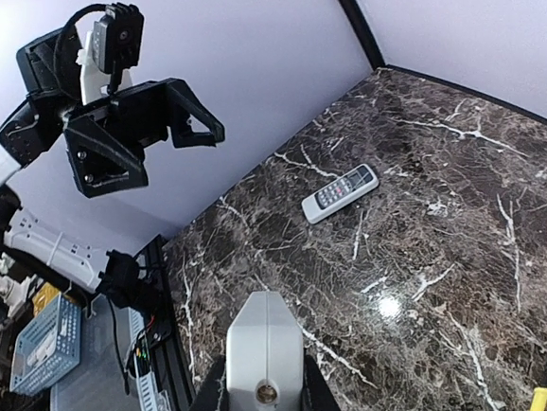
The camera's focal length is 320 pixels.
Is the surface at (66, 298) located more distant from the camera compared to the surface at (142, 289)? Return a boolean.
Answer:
True
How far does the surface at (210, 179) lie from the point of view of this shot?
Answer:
Maybe 76.3 cm.
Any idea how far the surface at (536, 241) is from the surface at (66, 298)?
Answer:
About 100.3 cm apart.
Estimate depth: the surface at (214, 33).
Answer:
Depth: 60.1 cm.
